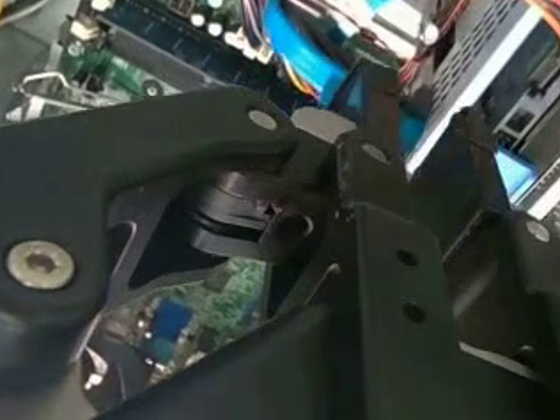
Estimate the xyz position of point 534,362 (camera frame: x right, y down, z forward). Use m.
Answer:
(0.034, 0.020, 0.091)

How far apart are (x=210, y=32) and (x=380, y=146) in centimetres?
24.4

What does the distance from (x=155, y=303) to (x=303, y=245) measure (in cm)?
37.9

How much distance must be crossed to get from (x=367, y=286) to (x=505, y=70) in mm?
139

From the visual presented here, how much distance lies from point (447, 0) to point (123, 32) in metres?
0.151

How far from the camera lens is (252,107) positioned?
11.3cm

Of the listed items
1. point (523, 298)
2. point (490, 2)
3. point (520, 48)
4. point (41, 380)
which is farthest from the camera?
point (490, 2)

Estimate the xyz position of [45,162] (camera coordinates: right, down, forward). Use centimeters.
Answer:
(-2.7, -0.6, 8.4)

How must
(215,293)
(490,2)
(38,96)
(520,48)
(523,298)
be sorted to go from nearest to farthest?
1. (523,298)
2. (520,48)
3. (490,2)
4. (38,96)
5. (215,293)

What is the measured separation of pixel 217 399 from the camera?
7.0 centimetres

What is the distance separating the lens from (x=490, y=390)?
0.085 meters

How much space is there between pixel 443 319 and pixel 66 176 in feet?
0.152

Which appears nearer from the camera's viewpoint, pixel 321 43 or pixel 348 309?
pixel 348 309

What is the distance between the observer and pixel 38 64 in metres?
0.375

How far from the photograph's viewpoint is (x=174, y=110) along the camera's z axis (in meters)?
0.103

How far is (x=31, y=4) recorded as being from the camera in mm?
353

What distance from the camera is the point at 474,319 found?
0.372ft

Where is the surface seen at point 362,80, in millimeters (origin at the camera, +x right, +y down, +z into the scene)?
(17, -26, 142)

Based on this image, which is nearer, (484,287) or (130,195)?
(130,195)

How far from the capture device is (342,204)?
0.102m

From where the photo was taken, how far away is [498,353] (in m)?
0.101

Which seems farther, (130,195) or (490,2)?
(490,2)

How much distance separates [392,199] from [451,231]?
0.026m
